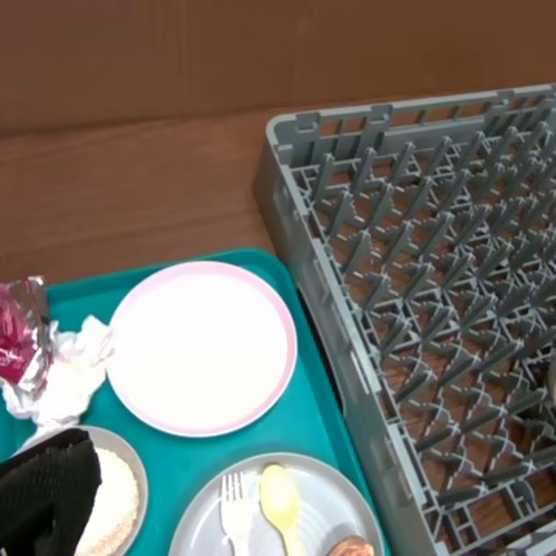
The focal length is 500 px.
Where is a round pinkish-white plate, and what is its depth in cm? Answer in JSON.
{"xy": [203, 323], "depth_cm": 52.7}
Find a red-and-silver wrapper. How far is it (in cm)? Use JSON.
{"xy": [11, 303], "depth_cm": 44.5}
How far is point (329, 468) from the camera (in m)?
0.469
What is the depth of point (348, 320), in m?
0.458
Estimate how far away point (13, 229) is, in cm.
54.1
